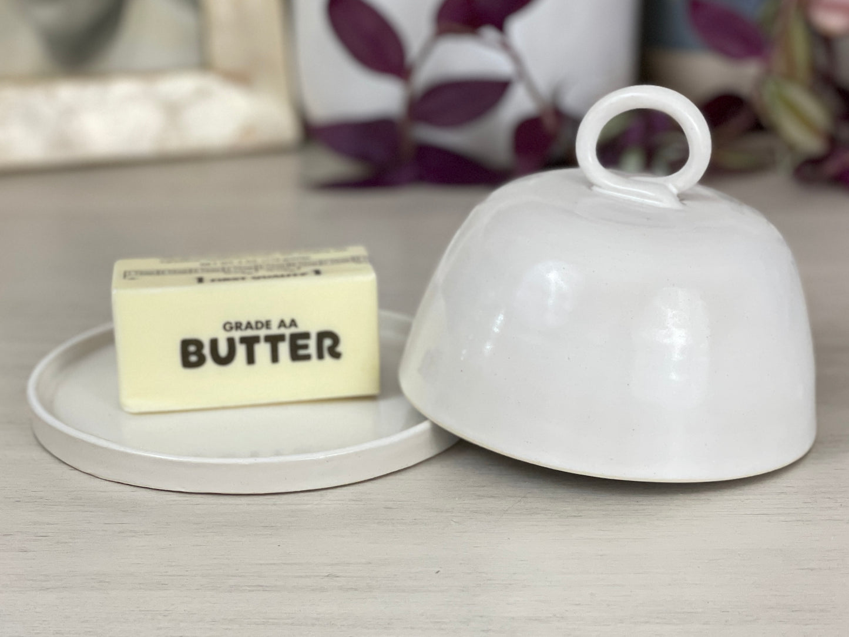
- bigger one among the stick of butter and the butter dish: The butter dish
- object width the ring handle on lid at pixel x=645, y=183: 1.5 inches
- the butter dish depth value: 17.6 inches
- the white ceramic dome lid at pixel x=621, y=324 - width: 4.4 inches
